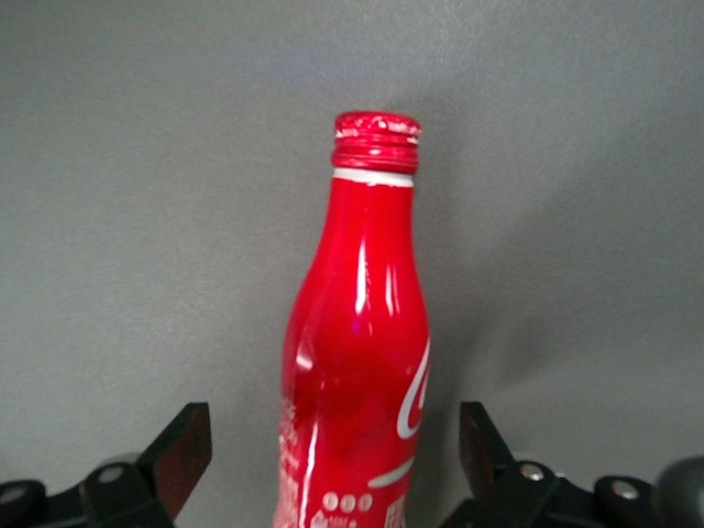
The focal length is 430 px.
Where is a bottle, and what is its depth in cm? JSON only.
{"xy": [358, 338], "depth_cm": 12.3}
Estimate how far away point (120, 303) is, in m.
0.177
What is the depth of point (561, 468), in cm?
17.6
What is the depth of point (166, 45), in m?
0.157
